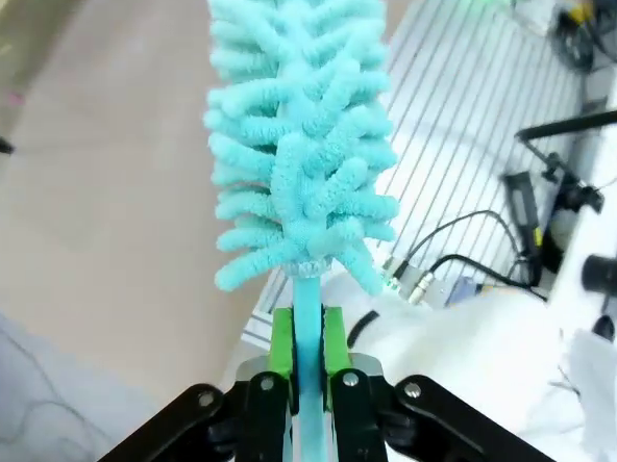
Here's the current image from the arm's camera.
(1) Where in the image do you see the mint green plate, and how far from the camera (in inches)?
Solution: Mint green plate not visible.
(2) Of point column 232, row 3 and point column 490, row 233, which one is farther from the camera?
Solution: point column 490, row 233
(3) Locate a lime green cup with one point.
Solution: No lime green cup in view.
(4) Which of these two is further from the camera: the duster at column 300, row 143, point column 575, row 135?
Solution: point column 575, row 135
